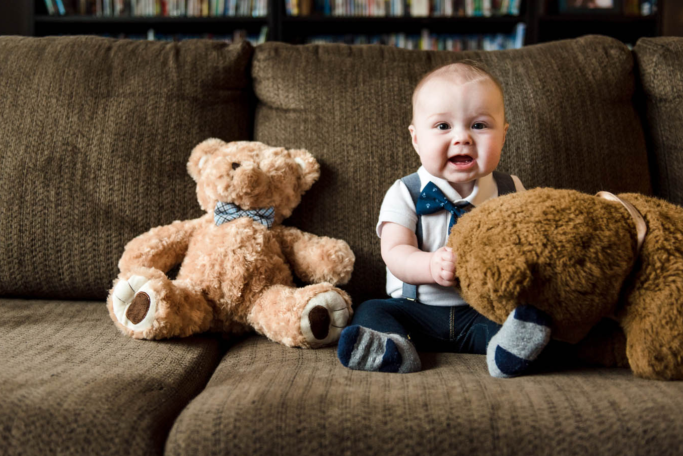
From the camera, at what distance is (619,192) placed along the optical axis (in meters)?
1.19

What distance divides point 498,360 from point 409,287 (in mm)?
263

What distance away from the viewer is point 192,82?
4.12 feet

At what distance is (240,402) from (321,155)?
642 mm

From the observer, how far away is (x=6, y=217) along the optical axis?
3.82 feet

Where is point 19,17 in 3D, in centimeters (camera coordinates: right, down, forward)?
(-157, -102, 271)

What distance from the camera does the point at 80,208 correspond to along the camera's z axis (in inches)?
46.1

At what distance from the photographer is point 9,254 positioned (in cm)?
116

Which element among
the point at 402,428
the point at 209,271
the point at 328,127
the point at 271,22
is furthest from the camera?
the point at 271,22

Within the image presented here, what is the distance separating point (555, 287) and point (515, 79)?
0.66 meters

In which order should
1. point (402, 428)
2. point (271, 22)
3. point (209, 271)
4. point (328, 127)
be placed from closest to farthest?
point (402, 428) → point (209, 271) → point (328, 127) → point (271, 22)

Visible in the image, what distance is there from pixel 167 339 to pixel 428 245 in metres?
0.49

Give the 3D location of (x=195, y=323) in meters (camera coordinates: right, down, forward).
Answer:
(-0.26, 0.17, 0.97)

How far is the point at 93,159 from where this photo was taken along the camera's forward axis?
1187 mm

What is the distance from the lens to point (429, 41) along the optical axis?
2665mm

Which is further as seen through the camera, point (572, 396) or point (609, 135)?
point (609, 135)

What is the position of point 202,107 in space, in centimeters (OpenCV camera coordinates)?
(-31, -27, 125)

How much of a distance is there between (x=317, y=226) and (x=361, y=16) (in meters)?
1.67

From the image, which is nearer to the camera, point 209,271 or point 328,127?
point 209,271

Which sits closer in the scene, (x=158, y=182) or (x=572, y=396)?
(x=572, y=396)

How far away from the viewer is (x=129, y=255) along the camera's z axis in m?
1.08

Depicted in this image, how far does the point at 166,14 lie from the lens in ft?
8.51

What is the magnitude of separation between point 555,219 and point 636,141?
25.1 inches
